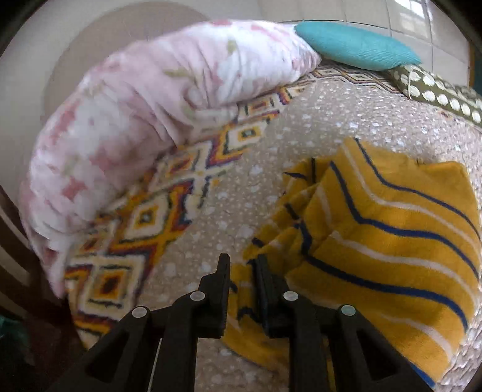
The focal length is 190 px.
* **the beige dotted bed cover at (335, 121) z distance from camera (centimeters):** 31
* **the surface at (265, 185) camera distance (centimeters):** 25
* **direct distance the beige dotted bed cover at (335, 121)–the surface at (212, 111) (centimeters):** 24
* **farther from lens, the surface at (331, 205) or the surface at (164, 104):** surface at (164, 104)
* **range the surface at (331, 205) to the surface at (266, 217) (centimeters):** 8
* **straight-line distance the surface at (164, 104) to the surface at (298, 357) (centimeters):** 36
